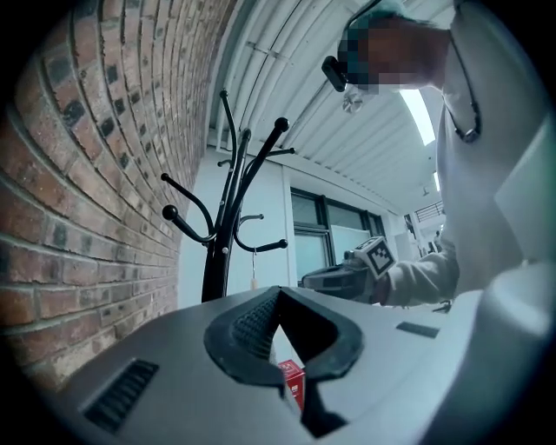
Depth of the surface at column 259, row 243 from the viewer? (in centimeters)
140.8
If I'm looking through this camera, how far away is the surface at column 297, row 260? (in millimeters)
2008
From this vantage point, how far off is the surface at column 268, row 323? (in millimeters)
85
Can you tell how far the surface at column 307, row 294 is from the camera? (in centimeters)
9.3
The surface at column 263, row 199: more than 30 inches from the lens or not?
Yes
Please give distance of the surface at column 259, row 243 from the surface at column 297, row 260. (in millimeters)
865
